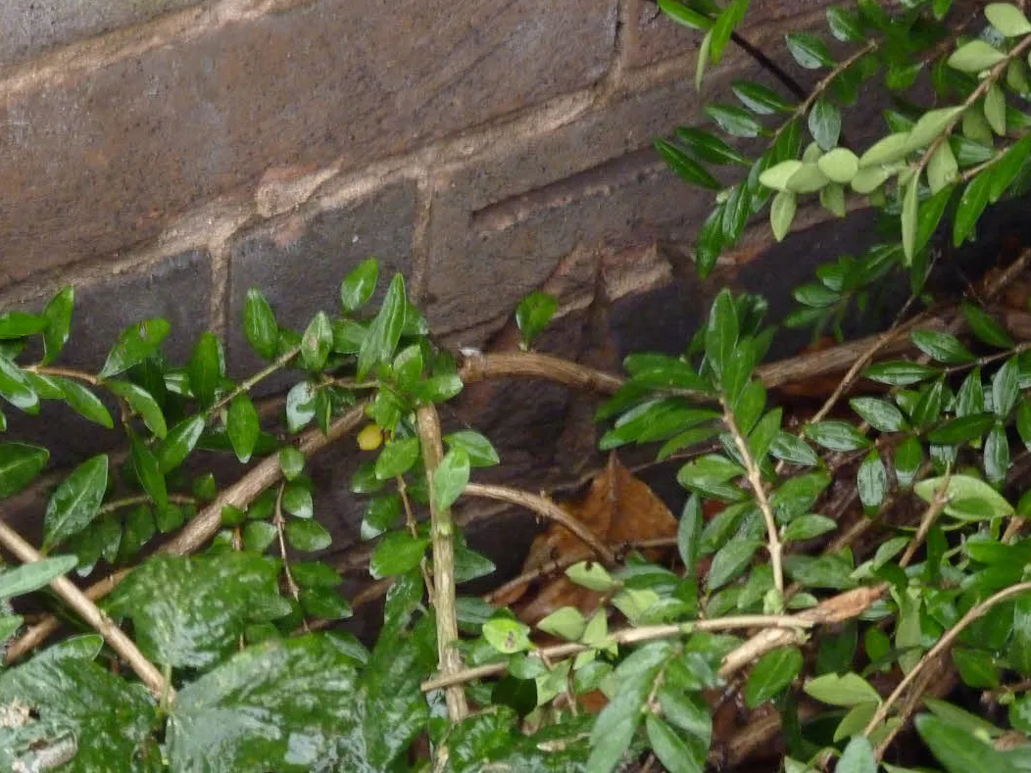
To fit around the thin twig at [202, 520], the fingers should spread 0.010 m.
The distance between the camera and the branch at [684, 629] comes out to 0.760 m.
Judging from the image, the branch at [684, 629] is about 0.166 m long.
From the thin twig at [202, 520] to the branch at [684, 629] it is 0.228 m.
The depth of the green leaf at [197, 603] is 0.775 m.
